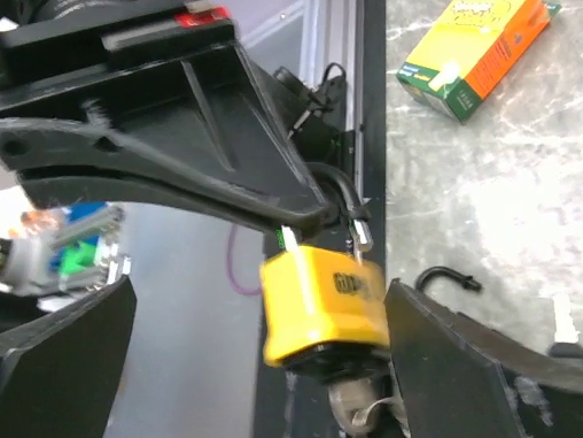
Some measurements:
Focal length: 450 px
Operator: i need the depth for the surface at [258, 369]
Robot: 20 inches
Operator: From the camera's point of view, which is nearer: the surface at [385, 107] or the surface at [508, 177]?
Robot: The surface at [508, 177]
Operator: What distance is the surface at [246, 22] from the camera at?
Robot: 30 inches
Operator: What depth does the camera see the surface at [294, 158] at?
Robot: 7 inches
